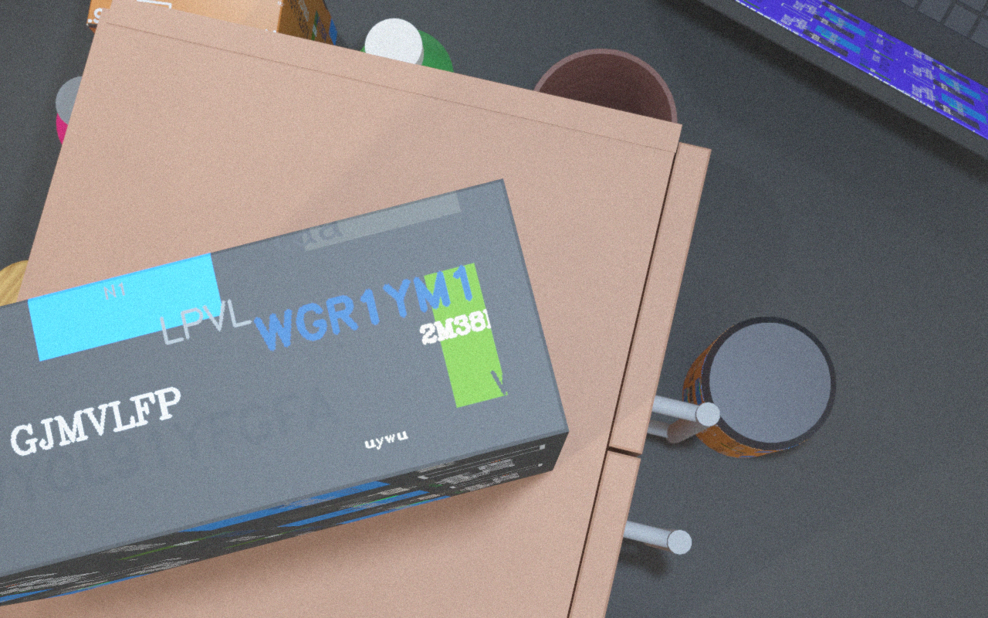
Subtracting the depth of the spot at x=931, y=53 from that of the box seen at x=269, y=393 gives -0.588 m.
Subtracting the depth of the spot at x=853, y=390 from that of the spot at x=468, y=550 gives -0.301 m.
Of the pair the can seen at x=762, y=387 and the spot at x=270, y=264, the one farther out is the can seen at x=762, y=387.
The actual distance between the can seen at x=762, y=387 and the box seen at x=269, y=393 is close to 0.503 m.
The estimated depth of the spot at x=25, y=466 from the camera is 0.304 m.
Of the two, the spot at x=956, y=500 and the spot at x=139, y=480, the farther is the spot at x=956, y=500.
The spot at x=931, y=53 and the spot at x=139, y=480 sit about 0.717 m from each other.
